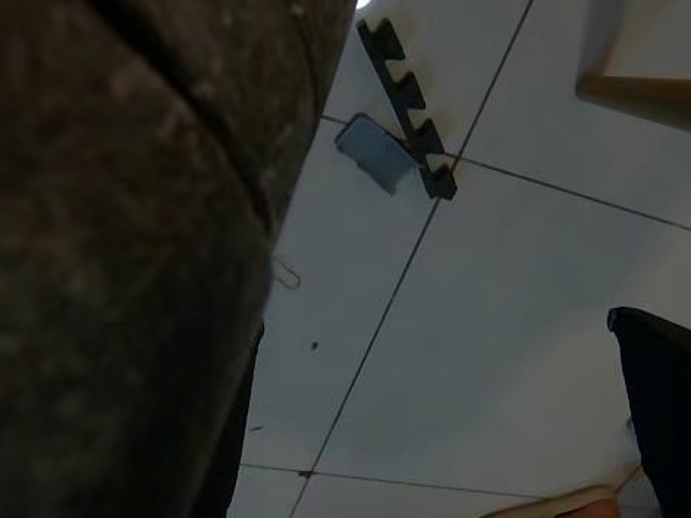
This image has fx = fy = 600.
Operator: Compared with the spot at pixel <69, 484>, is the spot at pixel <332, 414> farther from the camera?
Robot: Yes.
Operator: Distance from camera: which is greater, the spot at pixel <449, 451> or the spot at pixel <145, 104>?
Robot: Probably the spot at pixel <449, 451>.
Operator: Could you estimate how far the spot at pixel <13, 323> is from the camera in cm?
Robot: It's about 7.4 cm away.
